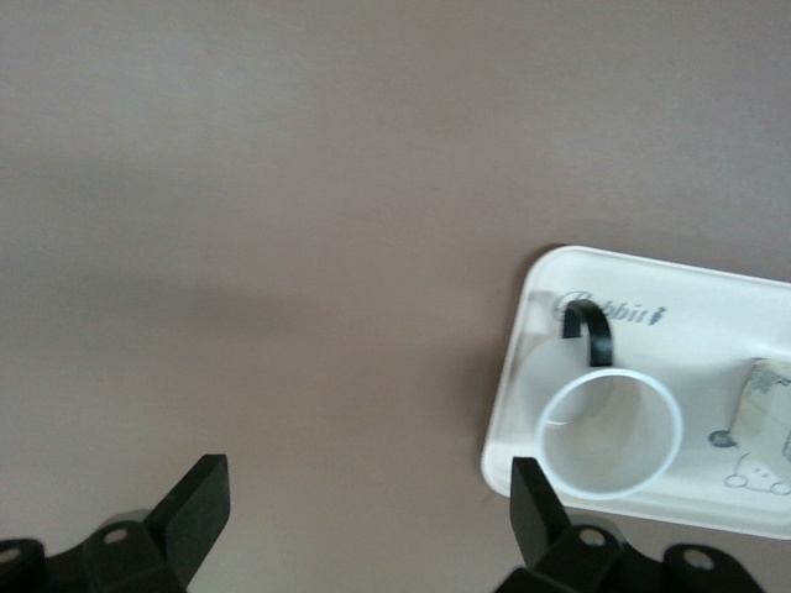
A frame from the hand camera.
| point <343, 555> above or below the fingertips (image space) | below |
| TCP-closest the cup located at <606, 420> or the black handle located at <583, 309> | black handle |
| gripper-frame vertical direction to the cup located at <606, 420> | down |
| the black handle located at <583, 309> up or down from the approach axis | up |
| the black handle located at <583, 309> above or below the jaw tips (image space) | above |
